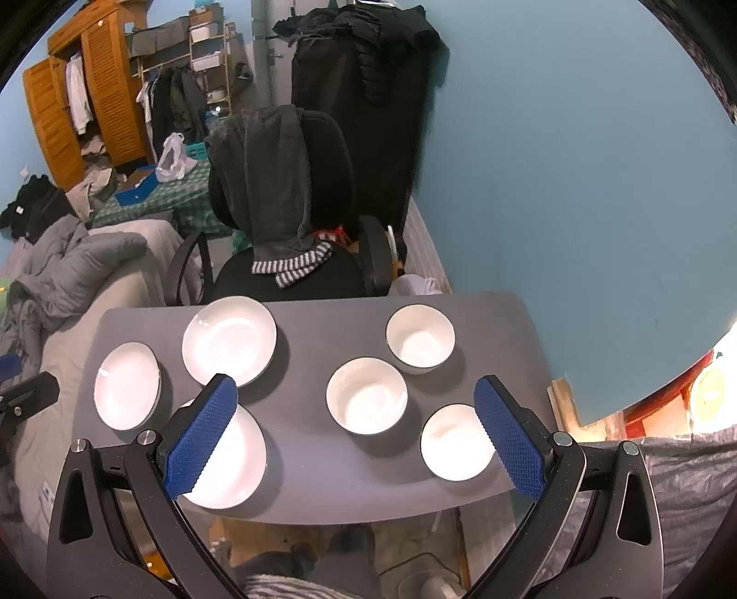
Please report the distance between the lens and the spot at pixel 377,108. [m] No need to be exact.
Approximately 0.80 metres.
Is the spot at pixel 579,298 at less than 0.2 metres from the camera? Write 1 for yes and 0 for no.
0
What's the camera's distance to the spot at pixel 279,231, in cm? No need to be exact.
Roughly 78 centimetres.
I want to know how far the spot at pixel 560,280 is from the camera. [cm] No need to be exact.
Depth: 40 centimetres.
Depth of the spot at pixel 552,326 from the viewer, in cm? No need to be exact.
Close to 44 centimetres.
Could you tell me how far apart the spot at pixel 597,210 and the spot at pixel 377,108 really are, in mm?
It comes to 774 millimetres.
